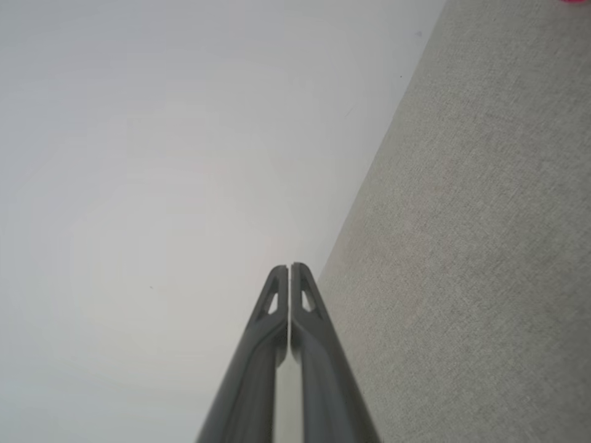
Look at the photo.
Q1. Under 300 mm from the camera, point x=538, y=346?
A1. yes

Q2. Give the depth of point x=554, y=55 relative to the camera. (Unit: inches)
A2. around 6.9 in

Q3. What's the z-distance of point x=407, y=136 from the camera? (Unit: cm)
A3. around 32.9 cm

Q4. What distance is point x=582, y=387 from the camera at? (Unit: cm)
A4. around 13.1 cm

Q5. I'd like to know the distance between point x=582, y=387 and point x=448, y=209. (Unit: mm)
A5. around 130 mm

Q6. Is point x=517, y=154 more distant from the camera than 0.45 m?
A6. no

